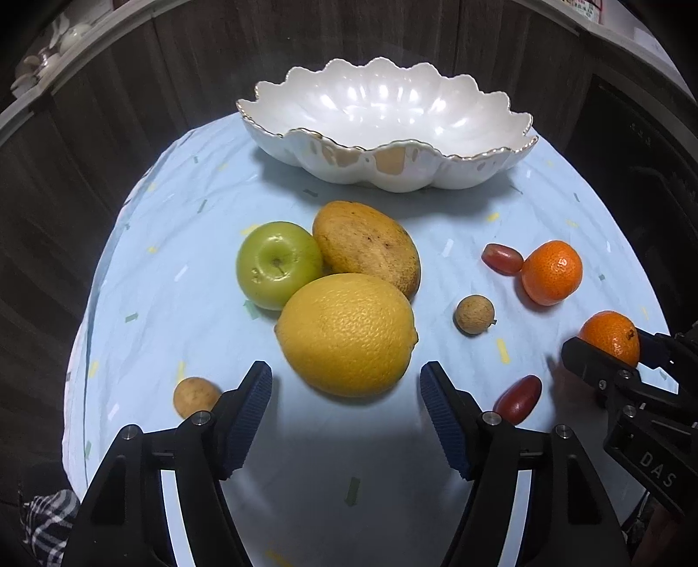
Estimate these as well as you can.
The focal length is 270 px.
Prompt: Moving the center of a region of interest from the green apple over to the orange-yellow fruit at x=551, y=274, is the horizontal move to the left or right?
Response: Right

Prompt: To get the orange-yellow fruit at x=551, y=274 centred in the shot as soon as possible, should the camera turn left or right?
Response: Right

